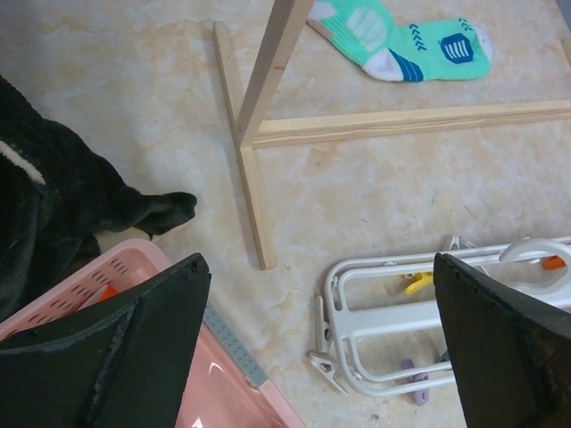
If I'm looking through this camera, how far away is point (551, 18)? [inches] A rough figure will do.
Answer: 25
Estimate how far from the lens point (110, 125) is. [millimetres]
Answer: 389
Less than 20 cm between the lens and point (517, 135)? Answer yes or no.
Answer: No.
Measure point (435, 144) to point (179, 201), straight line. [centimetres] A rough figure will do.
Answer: 33
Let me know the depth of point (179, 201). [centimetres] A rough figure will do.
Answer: 36
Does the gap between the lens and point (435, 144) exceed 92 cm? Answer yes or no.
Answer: No.
